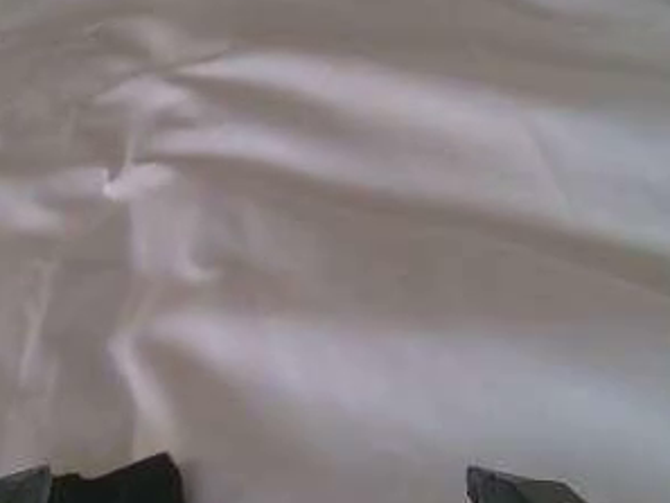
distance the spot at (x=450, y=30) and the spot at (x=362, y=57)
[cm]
My estimate is 5.5 cm.
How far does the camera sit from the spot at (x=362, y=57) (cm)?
About 56.5 cm.
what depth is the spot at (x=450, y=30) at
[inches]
22.0 in.
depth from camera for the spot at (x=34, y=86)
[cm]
82.9 cm or so.
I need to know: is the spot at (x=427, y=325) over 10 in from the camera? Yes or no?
yes
